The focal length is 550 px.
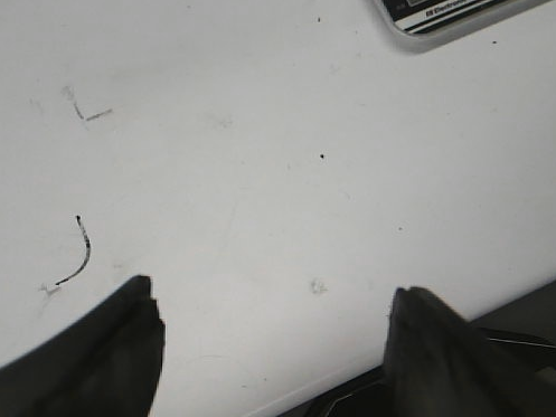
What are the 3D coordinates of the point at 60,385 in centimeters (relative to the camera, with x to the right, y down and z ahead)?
(-2.9, 2.4, 7.6)

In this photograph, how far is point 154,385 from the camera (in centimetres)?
11.5

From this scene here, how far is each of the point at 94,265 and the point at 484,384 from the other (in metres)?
0.279

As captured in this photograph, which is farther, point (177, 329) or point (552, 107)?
point (552, 107)

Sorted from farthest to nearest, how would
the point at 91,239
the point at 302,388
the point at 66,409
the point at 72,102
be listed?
the point at 72,102 > the point at 91,239 > the point at 302,388 > the point at 66,409

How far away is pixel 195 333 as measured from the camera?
31.3 centimetres

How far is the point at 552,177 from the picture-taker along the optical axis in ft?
1.103

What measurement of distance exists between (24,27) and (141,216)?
153 mm

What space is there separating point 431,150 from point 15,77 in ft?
0.879

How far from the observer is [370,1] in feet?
1.200

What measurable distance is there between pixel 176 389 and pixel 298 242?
10.6cm

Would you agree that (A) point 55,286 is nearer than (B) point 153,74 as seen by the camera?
Yes

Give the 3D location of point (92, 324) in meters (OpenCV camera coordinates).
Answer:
(-0.031, 0.019, 0.093)

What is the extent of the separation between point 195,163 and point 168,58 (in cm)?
7.5

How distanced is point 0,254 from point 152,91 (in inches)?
5.24

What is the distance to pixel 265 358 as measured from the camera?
0.310 m

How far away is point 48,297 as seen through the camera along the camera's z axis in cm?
31.9

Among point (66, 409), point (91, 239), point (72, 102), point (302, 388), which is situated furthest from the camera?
point (72, 102)

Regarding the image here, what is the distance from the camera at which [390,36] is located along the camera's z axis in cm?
36.0

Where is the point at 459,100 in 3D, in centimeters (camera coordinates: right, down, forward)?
(11.6, -6.9, 34.9)

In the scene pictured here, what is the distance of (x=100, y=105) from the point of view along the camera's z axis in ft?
1.144

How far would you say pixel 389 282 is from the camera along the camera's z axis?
12.61 inches

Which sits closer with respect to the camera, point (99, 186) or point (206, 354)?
point (206, 354)
